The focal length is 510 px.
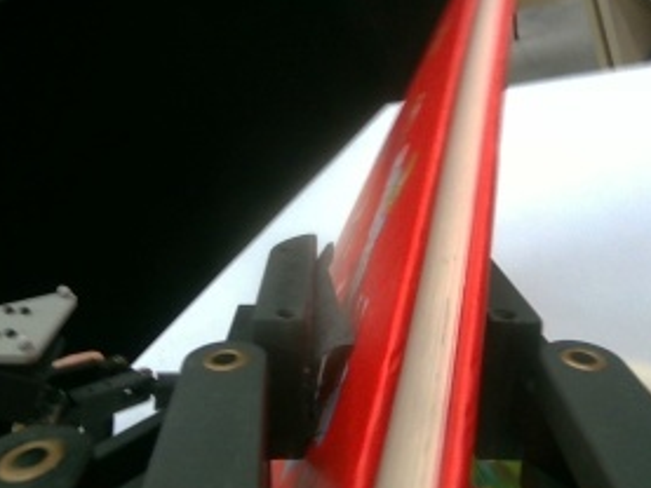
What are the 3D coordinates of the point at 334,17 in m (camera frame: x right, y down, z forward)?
(0.027, -0.640, 1.433)

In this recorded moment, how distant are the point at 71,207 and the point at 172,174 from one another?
9.23 inches

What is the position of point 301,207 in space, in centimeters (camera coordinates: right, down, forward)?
(-2.3, -3.6, 50.1)

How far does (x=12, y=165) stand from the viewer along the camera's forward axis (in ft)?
3.288

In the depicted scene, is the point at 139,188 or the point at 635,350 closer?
the point at 635,350

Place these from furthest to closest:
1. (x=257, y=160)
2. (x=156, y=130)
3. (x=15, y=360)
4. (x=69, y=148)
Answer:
(x=257, y=160), (x=156, y=130), (x=69, y=148), (x=15, y=360)

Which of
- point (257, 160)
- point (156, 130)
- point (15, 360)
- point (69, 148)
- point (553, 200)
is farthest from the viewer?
point (257, 160)

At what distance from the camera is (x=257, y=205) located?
1.354 meters

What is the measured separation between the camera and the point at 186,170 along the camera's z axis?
4.018 feet

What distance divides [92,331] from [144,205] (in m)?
0.303

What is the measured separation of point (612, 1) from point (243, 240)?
1234 millimetres

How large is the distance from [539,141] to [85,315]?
1026 mm

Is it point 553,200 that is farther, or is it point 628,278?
point 553,200

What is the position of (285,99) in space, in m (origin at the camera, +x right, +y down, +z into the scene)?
(-0.108, -0.390, 1.375)

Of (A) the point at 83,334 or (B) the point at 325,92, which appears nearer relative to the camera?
(A) the point at 83,334

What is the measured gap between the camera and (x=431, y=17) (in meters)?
1.394

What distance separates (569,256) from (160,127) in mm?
1069

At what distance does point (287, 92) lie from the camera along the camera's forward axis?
1376 mm

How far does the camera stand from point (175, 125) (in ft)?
3.924

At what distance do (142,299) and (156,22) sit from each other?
633 mm

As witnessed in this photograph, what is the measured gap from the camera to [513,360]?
74mm

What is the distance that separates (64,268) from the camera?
1077 mm

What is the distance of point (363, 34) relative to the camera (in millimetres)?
1451
